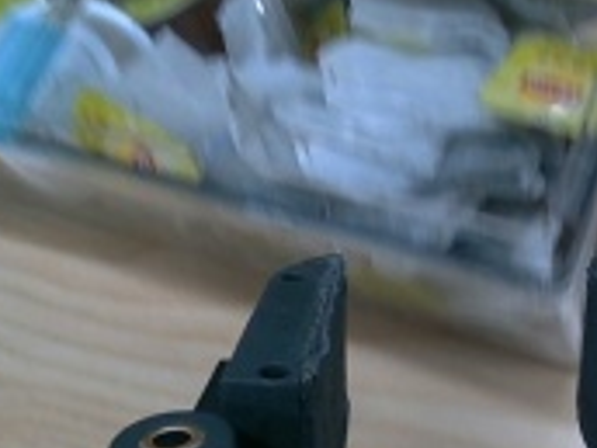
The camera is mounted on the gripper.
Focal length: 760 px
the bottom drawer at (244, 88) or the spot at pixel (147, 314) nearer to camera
bottom drawer at (244, 88)
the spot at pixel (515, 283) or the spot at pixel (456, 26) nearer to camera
spot at pixel (515, 283)
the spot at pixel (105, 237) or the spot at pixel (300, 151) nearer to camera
spot at pixel (300, 151)
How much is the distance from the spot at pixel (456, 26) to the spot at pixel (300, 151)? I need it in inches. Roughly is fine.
2
